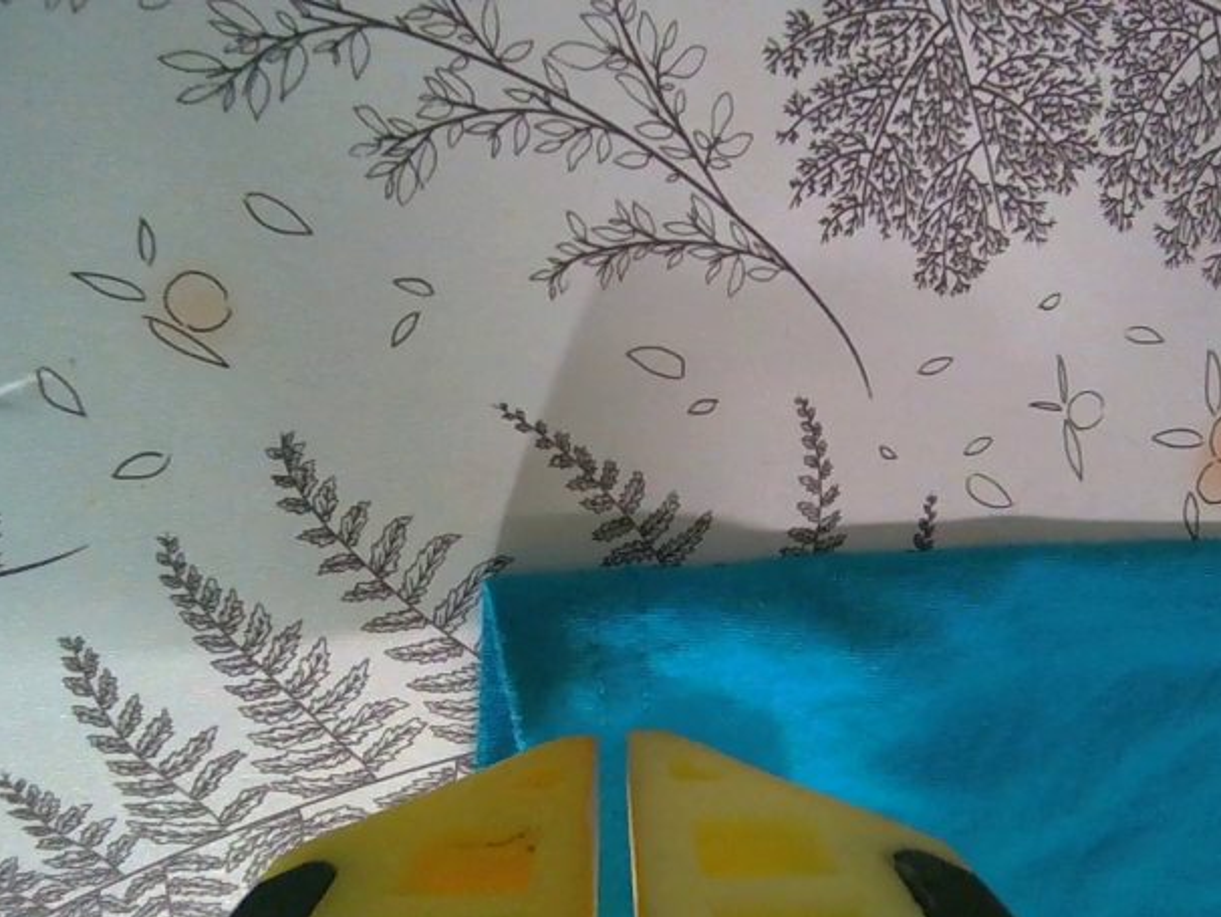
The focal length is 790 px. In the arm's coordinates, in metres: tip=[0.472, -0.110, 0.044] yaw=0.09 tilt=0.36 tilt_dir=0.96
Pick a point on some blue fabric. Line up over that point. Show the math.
Blue fabric: at (1028, 704)
Going straight down, the gripper lands at: (585, 710)
Gap right in the picture ≈ 0.075 m
Gap up in the picture ≈ -0.010 m
Picture right, in the arm's axes = (cos(yaw), sin(yaw)) = (cos(0.09), sin(0.09)) = (0.996, 0.090)
Picture up, in the arm's axes = (-sin(yaw), cos(yaw)) = (-0.090, 0.996)
Move = gap right · picture right + gap up · picture up = 0.075 · (0.996, 0.090) + (-0.010) · (-0.090, 0.996) = (0.076, -0.003) m
Target = tip + move = (0.472, -0.110) + (0.076, -0.003) = (0.548, -0.113) m
Distance to move = √(0.076² + (-0.003)²) = 0.076 m
Lined up already (within 0.02 m)? 0.076 ≥ 0.02, so no
